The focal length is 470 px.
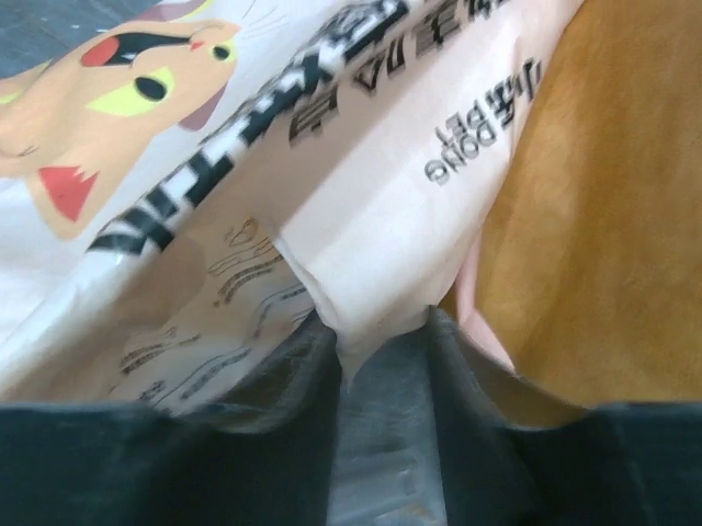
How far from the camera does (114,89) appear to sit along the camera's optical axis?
141 mm

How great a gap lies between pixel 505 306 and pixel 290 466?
0.124 metres

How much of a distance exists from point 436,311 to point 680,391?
0.068 meters

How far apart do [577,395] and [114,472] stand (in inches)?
5.80

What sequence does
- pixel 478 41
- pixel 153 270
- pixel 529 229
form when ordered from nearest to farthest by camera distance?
pixel 153 270 < pixel 478 41 < pixel 529 229

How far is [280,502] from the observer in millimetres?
76

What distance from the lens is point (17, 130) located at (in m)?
0.140

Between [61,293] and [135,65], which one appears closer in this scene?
[61,293]

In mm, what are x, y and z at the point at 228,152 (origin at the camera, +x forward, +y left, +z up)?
(92, 23, 21)

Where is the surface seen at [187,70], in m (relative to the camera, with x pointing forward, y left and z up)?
(0.144, 0.048, 0.057)

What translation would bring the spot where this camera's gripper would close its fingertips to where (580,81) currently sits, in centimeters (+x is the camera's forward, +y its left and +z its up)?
(2.3, -7.7, 8.7)

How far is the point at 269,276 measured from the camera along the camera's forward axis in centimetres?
14.2

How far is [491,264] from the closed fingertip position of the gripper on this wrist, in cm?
6.2

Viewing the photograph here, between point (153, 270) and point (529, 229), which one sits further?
point (529, 229)

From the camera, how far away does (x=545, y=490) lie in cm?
5.2

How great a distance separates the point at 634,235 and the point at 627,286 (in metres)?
0.015

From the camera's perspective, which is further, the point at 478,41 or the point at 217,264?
the point at 478,41

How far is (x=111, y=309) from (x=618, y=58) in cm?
17.3

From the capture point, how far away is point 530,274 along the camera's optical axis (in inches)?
6.91

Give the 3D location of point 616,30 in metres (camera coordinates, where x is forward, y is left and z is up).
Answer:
(0.159, -0.095, 0.083)

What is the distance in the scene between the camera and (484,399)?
0.079m

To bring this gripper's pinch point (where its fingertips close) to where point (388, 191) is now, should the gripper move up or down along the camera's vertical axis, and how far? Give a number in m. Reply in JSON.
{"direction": "up", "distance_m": 0.039}

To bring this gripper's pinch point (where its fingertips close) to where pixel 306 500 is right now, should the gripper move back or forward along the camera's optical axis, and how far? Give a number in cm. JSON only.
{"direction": "back", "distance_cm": 5.0}

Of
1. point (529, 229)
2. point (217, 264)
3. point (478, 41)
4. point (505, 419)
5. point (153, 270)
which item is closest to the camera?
point (505, 419)

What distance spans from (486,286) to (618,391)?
6.6cm

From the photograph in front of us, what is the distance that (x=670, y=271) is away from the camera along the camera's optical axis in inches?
4.43

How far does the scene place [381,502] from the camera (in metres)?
0.243
